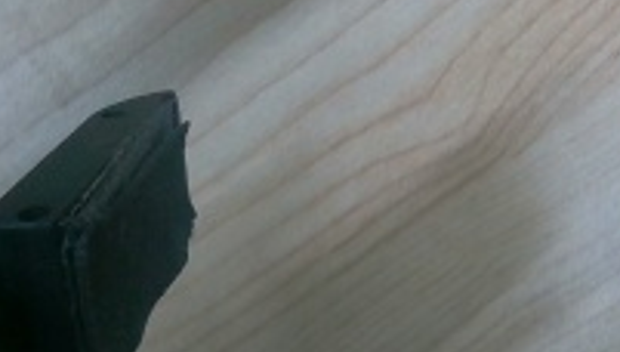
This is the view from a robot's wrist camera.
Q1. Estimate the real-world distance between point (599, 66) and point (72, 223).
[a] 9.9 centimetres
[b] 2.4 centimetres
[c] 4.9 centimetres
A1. a

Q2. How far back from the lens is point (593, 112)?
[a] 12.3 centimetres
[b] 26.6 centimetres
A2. a

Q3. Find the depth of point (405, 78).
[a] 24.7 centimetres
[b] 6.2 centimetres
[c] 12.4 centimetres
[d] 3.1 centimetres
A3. c

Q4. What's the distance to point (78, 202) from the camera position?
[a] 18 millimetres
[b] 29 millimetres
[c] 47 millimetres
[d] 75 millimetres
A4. d

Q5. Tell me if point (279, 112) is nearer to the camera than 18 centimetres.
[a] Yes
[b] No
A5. a

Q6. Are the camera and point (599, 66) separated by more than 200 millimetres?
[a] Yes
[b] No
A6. b

